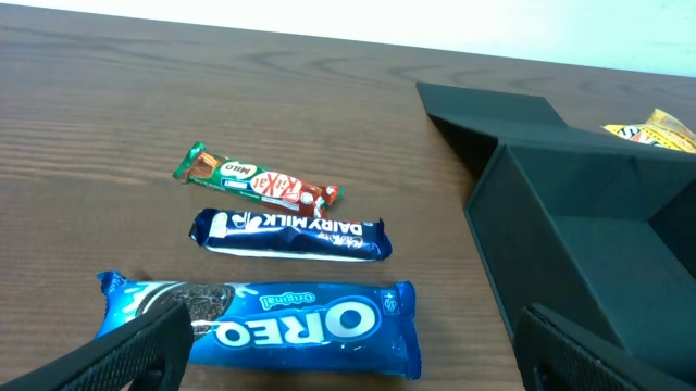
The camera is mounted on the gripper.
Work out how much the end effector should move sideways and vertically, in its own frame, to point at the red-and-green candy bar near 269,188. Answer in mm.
left by 65 millimetres; down by 47 millimetres
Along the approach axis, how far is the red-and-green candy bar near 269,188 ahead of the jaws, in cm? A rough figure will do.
19 centimetres
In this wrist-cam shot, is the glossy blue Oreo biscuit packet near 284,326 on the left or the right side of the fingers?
left
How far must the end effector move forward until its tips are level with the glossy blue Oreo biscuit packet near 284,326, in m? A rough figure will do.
0.07 metres
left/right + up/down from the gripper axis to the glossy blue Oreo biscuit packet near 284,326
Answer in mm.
left by 34 millimetres; down by 71 millimetres
